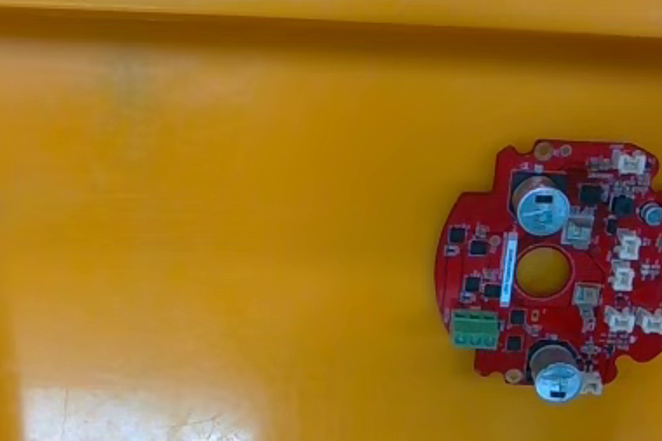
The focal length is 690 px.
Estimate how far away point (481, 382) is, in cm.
26.4
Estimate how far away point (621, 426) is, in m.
0.274
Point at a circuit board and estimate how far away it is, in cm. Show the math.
Pixel: (633, 269)
Opposite edges: (475, 357), (653, 179)
Size in the image = √((653 − 475)² + (357 − 179)²) = 252 px
Physical size ≈ 8.6 cm
Depth = focal length × physical size ÷ size in the image = 690 × 8.6 ÷ 252 = 23.5 cm
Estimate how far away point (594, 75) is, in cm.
22.0
